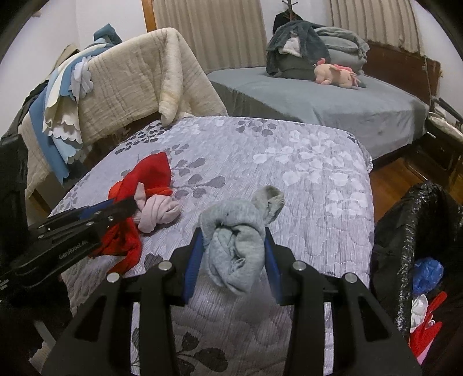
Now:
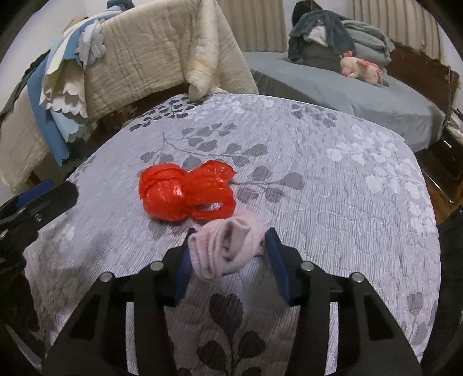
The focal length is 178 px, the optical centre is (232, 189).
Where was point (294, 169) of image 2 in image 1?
[221, 174]
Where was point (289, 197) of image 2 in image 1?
[209, 194]
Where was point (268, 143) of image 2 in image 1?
[208, 156]
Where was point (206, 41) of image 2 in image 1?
[171, 74]
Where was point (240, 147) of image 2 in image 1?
[186, 162]
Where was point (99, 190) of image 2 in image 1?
[92, 198]
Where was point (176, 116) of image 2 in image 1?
[149, 140]
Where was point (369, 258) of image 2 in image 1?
hidden
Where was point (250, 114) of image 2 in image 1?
[203, 134]
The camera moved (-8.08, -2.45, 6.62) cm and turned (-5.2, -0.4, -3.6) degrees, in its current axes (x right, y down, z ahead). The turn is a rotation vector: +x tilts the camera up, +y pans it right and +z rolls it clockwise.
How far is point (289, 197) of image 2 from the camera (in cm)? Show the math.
Match in image 1: (209, 194)
Lens distortion: small
Corrected for the turn = (209, 194) rotated by (5.2, 0.4, 3.6) degrees = (210, 176)
Disparity in x = 210 - 289 = -79 px
Pixels from centre = 210 - 232 = -22 px
Depth = (focal length * move right - pixels from centre * move ahead) / disparity = (178 * (-8.08) - (-22) * 6.62) / (-79) = (-1438.24 - (-145.64)) / (-79) = -1292.6 / (-79) = 16.4 cm
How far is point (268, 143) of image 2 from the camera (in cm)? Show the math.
Match in image 1: (208, 156)
Lens distortion: small
Corrected for the turn = (208, 156) rotated by (5.2, 0.4, 3.6) degrees = (211, 138)
Disparity in x = 211 - 268 = -57 px
Pixels from centre = 211 - 232 = -21 px
Depth = (focal length * move right - pixels from centre * move ahead) / disparity = (178 * (-8.08) - (-21) * 6.62) / (-57) = (-1438.24 - (-139.02)) / (-57) = -1299.22 / (-57) = 22.8 cm
